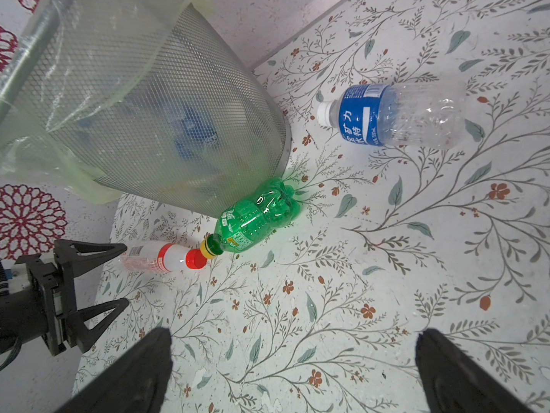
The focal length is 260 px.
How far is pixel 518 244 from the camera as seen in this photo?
203 millimetres

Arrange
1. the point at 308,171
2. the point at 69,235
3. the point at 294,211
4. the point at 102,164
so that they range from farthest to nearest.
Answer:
the point at 69,235 → the point at 308,171 → the point at 294,211 → the point at 102,164

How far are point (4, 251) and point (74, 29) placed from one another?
67.2 centimetres

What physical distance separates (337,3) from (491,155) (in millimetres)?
377

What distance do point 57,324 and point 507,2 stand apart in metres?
0.643

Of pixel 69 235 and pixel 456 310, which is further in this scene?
pixel 69 235

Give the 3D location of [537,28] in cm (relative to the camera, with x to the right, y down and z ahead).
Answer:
(27.1, -17.1, 23.8)

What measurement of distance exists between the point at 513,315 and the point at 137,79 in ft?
1.188

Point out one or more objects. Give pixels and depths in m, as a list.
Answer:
- blue-labelled bottle (388, 116): 0.252 m

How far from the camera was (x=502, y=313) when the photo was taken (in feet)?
0.651

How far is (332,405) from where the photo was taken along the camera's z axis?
0.262m

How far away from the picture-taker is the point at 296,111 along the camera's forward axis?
427mm

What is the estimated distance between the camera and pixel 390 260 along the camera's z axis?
0.868 ft

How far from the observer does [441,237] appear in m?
0.241

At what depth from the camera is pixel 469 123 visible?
0.834ft

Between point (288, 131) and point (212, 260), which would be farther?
point (212, 260)

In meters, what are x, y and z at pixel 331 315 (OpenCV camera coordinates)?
(0.065, 0.113, 0.288)

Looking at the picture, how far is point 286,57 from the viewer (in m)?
0.493
